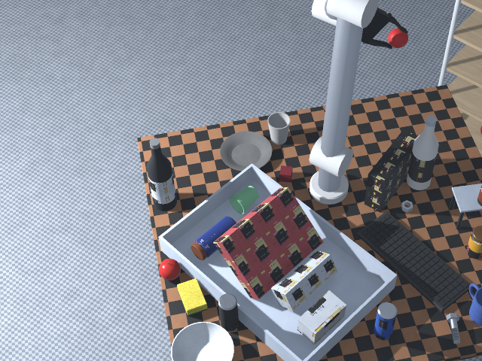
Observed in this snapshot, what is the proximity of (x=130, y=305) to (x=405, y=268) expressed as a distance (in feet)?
4.40

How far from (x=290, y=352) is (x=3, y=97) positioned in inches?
97.00

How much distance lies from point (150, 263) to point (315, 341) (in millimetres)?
1328

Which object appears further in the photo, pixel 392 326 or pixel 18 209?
pixel 18 209

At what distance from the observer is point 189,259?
8.638 ft

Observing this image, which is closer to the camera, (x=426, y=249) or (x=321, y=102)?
(x=426, y=249)

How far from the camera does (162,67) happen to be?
170.39 inches

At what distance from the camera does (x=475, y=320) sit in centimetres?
245.7

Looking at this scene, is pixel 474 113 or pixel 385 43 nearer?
pixel 385 43

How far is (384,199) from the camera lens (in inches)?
105.65

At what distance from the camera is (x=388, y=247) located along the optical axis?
2.62 meters

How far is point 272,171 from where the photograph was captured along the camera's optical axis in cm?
283.6

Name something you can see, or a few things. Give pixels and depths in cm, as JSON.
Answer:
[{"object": "mug", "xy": [476, 304], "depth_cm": 241.0}, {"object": "cup", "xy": [279, 127], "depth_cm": 291.4}]

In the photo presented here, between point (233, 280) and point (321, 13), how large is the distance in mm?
830

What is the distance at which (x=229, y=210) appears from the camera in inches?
107.91

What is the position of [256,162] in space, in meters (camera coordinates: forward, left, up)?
(2.857, -0.052, 0.062)

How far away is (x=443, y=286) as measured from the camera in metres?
2.53

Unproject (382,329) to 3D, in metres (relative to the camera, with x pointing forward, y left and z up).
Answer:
(2.389, -0.396, -0.415)
